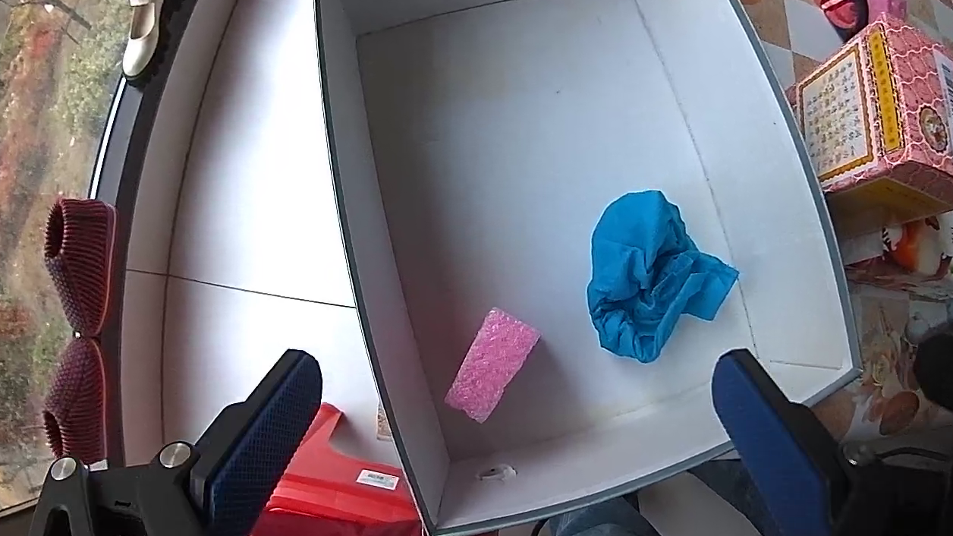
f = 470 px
Can the hand, opened 9 millimeters, get around the pink sponge?
no
Tell me the distance from the viewpoint to the pink sponge. A rough figure will do.
186 millimeters
For this image, determine the depth of the crumpled blue cloth. A rough figure will do.
218 millimeters
If you stretched a string from the pink patterned carton at pixel (900, 114) straight to the crumpled blue cloth at pixel (646, 277), how long would it be? A rough figure will do.
144 millimeters
